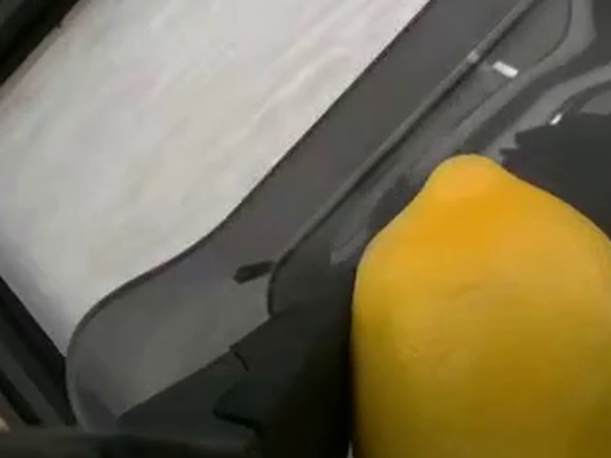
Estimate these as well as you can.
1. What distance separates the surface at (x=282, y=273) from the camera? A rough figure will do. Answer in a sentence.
The estimated depth of the surface at (x=282, y=273) from the camera is 23 cm.
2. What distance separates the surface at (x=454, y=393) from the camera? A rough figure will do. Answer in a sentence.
The estimated depth of the surface at (x=454, y=393) from the camera is 8 cm.
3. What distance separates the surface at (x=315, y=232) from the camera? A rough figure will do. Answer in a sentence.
The estimated depth of the surface at (x=315, y=232) from the camera is 23 cm.
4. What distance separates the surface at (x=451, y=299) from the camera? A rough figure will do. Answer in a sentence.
The estimated depth of the surface at (x=451, y=299) from the camera is 8 cm.
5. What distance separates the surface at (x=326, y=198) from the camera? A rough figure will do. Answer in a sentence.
The estimated depth of the surface at (x=326, y=198) from the camera is 22 cm.
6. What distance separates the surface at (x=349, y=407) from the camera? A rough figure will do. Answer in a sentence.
The estimated depth of the surface at (x=349, y=407) from the camera is 9 cm.
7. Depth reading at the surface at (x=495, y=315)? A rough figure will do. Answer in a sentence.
The surface at (x=495, y=315) sits 8 cm from the camera.
